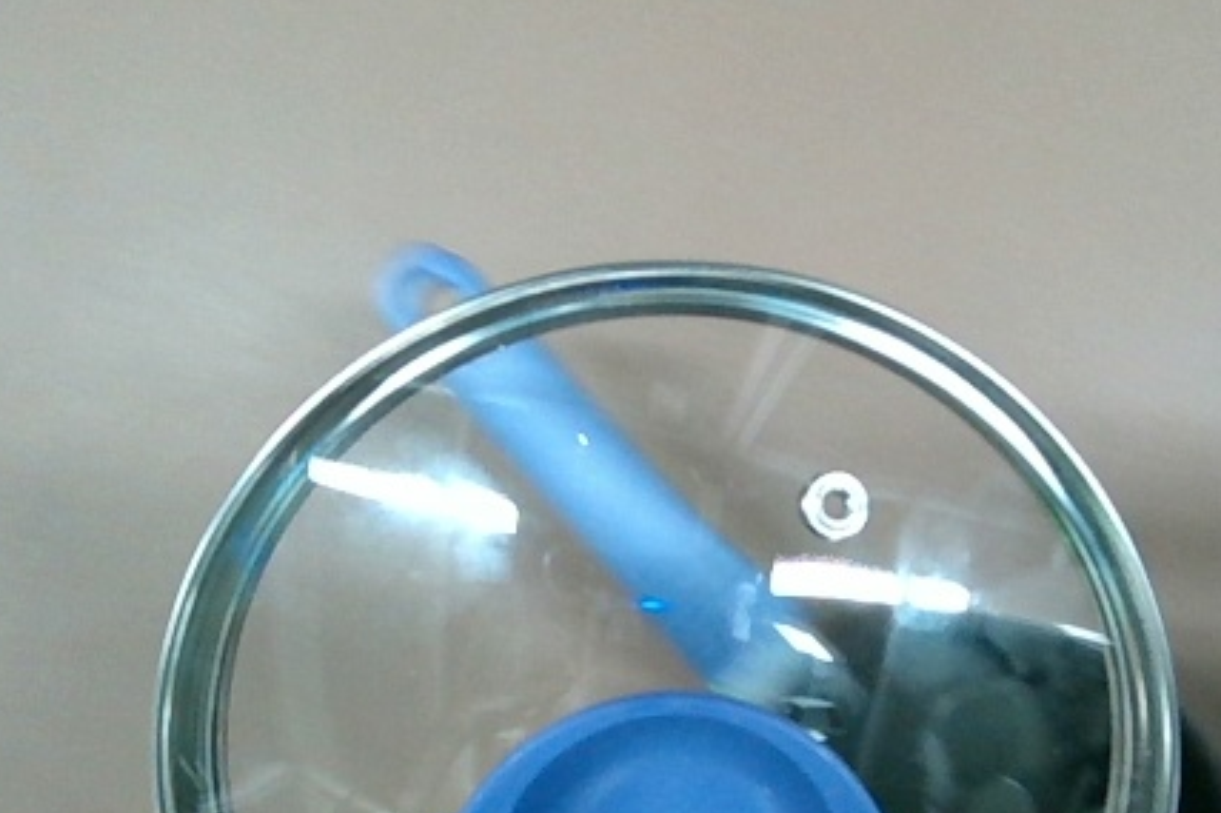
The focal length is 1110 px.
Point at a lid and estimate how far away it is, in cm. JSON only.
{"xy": [629, 480], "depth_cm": 22.3}
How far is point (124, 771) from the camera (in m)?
0.425
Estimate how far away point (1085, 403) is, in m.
0.416
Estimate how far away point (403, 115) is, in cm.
42.3
